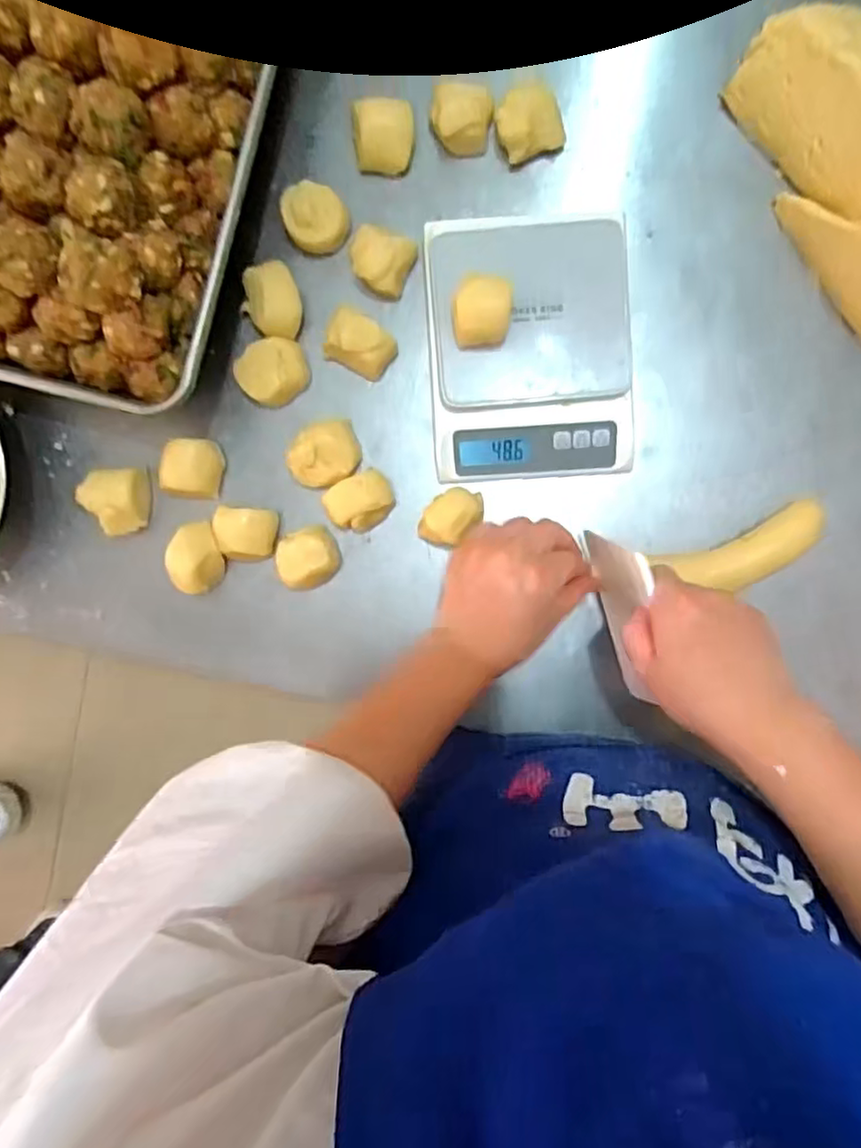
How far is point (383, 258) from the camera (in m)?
0.49
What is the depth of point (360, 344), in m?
0.48
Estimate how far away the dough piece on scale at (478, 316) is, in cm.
47.0
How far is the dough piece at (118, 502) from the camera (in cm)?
51.0
